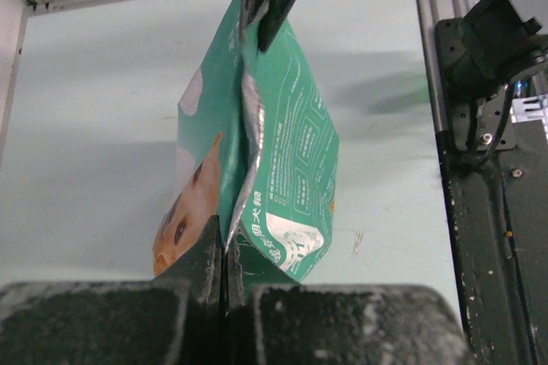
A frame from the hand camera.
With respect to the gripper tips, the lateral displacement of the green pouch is 12 millimetres to the right.
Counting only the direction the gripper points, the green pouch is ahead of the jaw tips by 8 millimetres.
